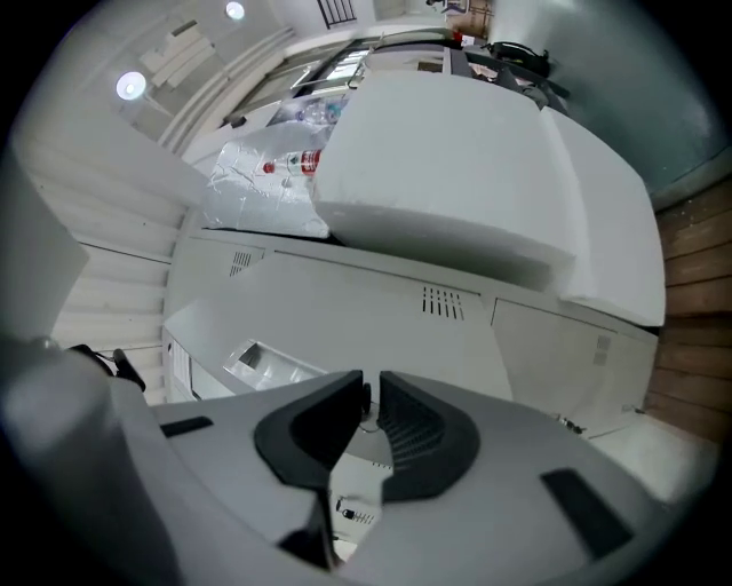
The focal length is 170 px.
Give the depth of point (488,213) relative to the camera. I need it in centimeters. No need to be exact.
approx. 22 centimeters

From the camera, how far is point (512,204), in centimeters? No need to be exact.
approx. 22 centimeters

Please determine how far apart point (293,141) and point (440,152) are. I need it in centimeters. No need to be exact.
approx. 41 centimeters

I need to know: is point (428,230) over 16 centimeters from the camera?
yep

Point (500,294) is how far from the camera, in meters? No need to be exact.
approx. 0.25 meters

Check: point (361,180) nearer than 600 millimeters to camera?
yep

